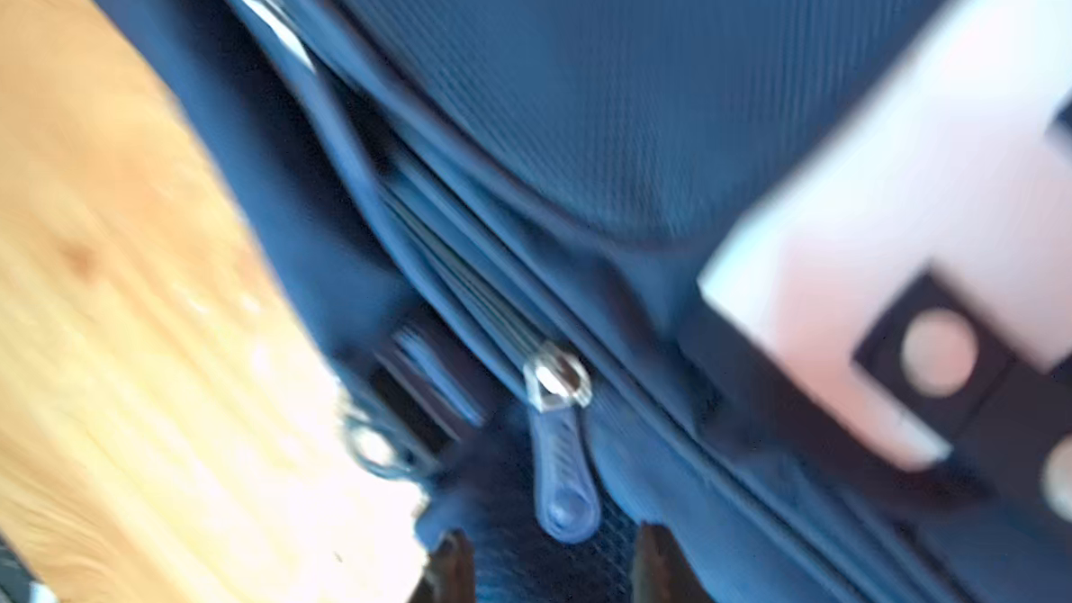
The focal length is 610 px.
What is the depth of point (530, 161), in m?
0.12
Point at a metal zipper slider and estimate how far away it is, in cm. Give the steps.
Location: (554, 374)
Opposite edges: (554, 344), (573, 543)
Size in the image = √((573 − 554)² + (543 − 344)²) = 200 px
True size ≈ 4.3 cm
Distance = focal length × true size ÷ size in the image = 610 × 4.3 ÷ 200 = 13.1 cm
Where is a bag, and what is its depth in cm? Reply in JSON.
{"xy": [806, 85], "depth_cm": 12.2}
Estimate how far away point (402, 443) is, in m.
0.14
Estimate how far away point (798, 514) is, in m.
0.13
